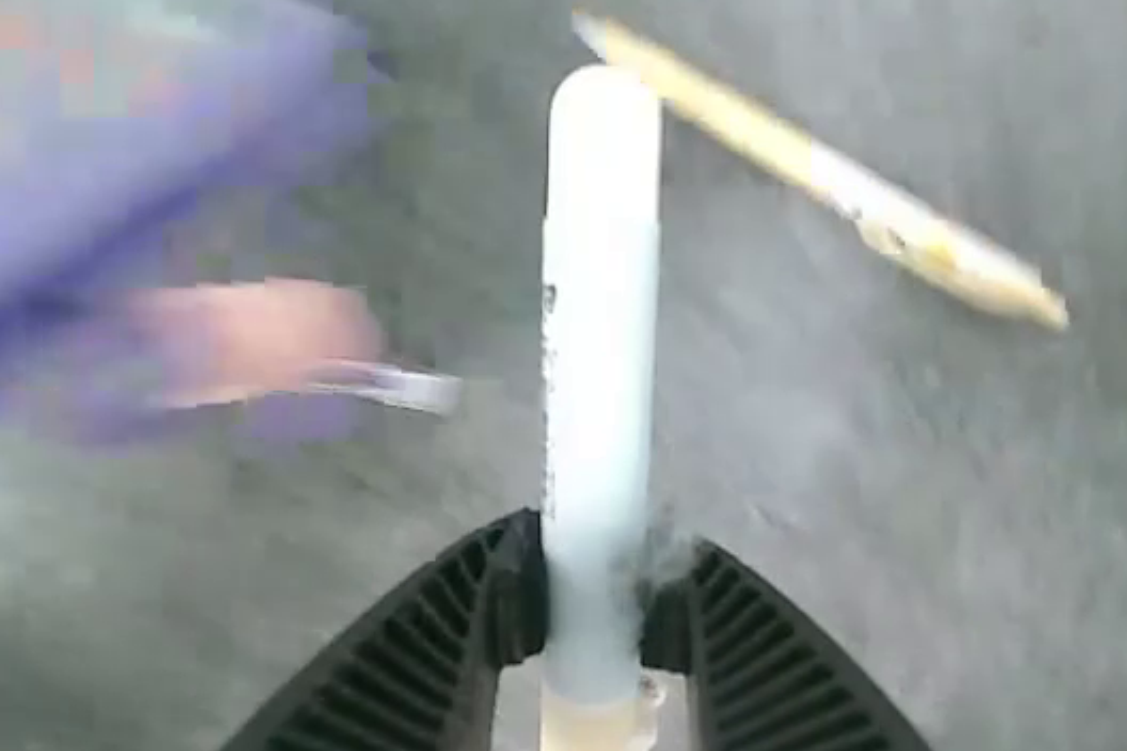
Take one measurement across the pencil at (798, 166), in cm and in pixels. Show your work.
Physical span ≈ 15.6 cm
Edge pixels: (576, 35), (1068, 326)
Span in the image = √((1068 - 576)² + (326 - 35)²) = 572 px
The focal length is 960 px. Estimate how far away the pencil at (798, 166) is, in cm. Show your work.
Depth = focal length · physical span / span in the image = 960 · 15.6 / 572 = 26.2 cm
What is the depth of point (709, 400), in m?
0.265
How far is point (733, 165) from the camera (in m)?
0.262
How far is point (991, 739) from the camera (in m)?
0.269
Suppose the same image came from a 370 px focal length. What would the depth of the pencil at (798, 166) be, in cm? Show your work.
Depth = focal length · physical span / span in the image = 370 · 15.6 / 572 = 10.1 cm
